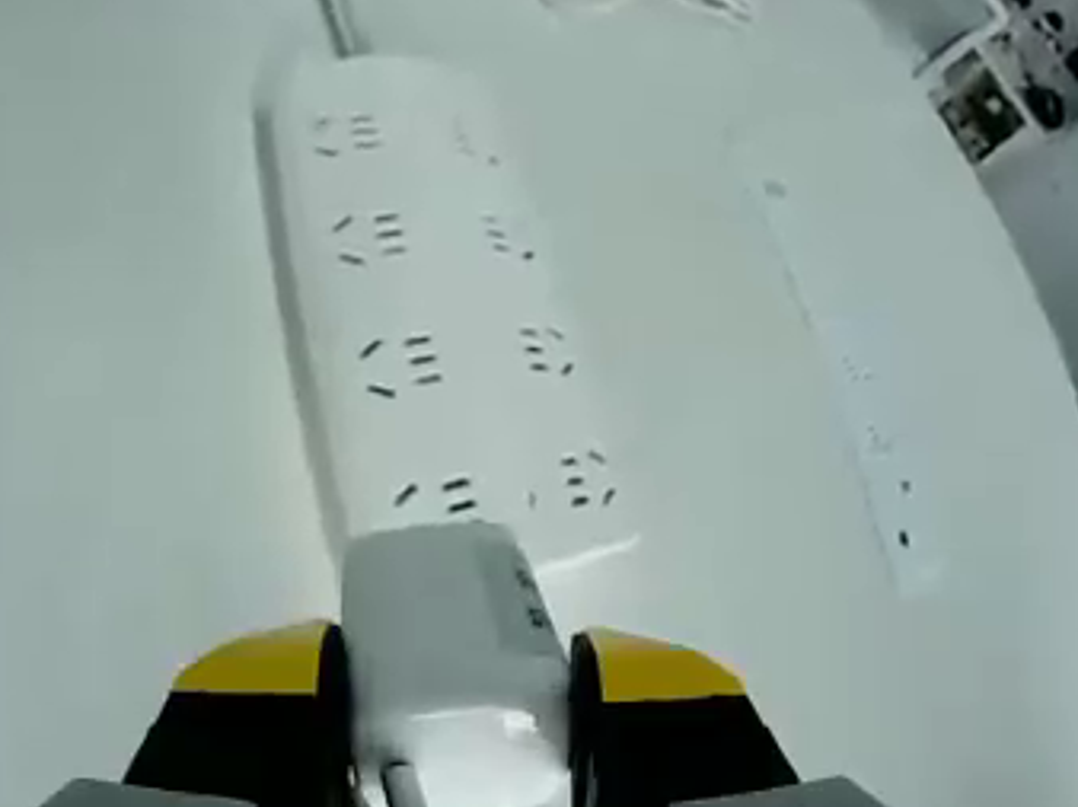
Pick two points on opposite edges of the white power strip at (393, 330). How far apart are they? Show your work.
Actual span ~ 9.0 cm
Edges: (302, 355), (554, 287)
Span in pixels = sqrt((554 - 302)**2 + (355 - 287)**2) = 261 px
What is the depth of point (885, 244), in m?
0.437
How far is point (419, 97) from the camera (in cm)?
25.0
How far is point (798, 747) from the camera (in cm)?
22.4
